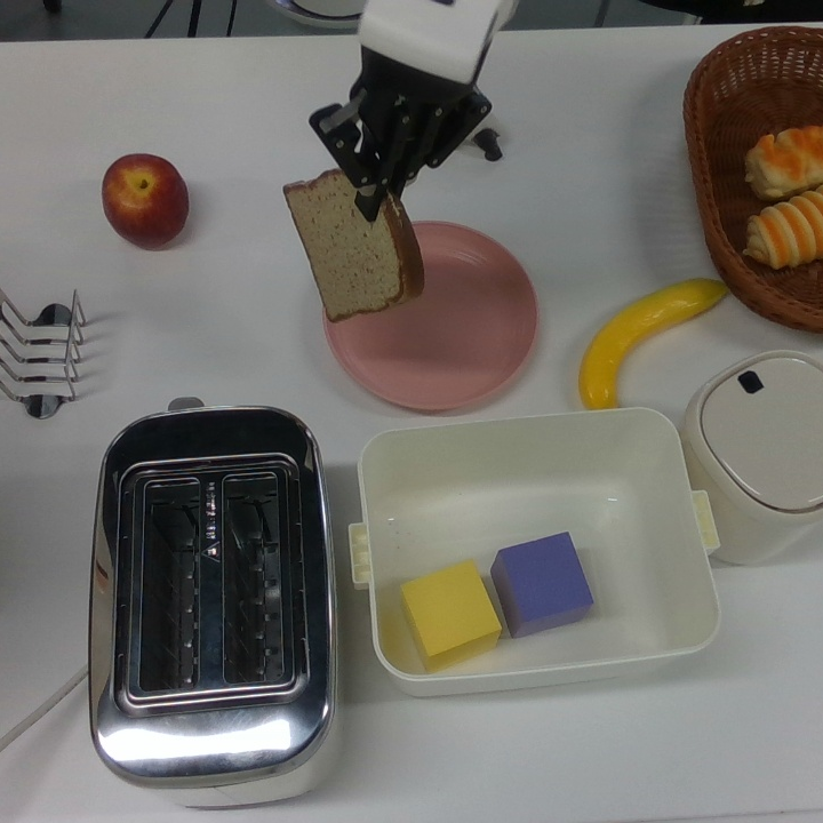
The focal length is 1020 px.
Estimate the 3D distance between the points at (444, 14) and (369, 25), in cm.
3.9
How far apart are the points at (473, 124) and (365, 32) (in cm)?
17.8
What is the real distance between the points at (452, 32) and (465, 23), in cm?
1.0
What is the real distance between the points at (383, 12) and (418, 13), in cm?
1.8
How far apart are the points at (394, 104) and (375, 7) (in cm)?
11.6
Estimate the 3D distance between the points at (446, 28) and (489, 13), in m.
0.028
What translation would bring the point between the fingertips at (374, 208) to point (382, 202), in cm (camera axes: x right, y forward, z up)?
0.6, -0.4, 0.3
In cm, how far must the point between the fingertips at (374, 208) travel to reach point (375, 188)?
3.3
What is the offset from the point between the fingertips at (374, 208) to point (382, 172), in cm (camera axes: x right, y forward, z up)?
0.8, -5.2, 1.4
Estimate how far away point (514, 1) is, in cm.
56.8
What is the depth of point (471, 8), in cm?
52.6
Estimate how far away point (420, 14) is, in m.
0.519
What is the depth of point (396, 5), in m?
0.518
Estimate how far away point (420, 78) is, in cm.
59.4
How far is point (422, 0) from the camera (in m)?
0.522
